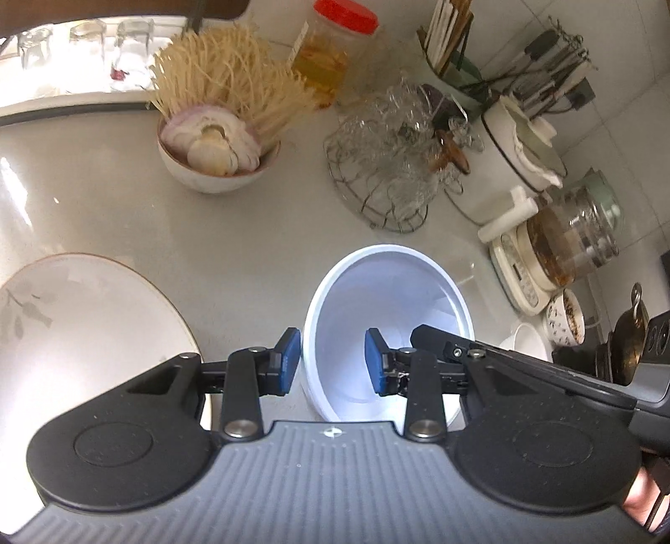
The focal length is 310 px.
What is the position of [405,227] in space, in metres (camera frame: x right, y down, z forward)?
(0.094, -0.047, 0.416)

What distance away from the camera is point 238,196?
310 millimetres

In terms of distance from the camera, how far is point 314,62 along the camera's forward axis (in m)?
0.37

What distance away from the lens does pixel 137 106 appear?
27.9cm

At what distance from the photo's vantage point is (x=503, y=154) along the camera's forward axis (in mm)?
408

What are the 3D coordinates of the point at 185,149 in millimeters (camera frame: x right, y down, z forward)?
(-117, -88, 213)

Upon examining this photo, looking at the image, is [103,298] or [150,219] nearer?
[103,298]

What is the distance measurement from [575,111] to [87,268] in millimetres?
1108

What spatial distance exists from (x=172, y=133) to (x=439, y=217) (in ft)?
1.30

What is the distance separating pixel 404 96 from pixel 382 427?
327mm

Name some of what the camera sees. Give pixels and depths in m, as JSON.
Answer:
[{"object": "white kettle", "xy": [519, 168], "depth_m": 0.402}, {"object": "white ceramic bowl", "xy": [526, 341], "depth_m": 0.426}, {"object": "tea maker", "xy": [557, 251], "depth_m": 0.445}, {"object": "patterned bowl", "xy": [565, 318], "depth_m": 0.460}, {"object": "white plastic bowl", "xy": [390, 301], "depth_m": 0.202}, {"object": "large gold-rimmed plate", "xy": [84, 327], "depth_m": 0.166}]

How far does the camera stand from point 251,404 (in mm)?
69

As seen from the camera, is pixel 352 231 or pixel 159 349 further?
pixel 352 231

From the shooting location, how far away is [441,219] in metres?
0.47

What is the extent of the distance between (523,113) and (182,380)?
2.123 ft

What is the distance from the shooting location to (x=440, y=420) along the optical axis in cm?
6.2

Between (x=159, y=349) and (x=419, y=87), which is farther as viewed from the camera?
(x=419, y=87)

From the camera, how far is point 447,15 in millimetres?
303
